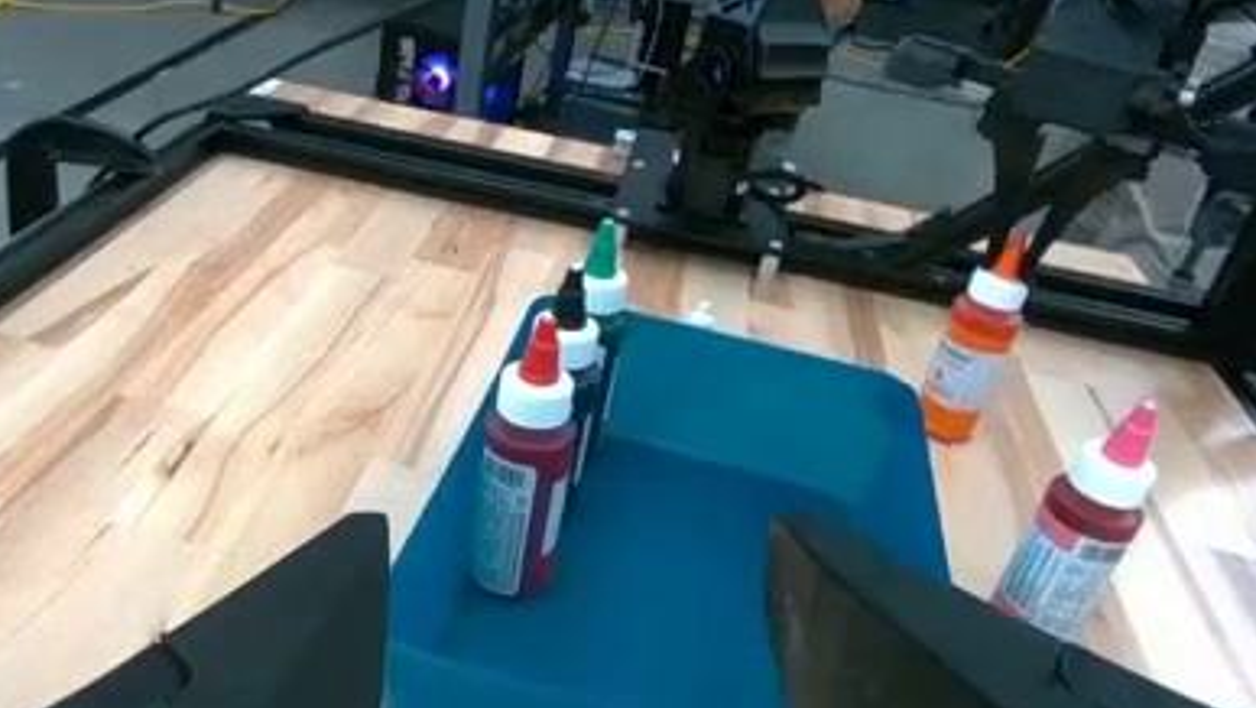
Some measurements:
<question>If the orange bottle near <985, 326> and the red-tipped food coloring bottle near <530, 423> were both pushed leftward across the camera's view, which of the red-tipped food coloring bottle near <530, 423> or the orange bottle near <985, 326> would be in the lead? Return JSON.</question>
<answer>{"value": "the red-tipped food coloring bottle"}</answer>
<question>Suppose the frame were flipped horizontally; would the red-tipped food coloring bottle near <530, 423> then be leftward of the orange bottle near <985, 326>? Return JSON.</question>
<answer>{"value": "no"}</answer>
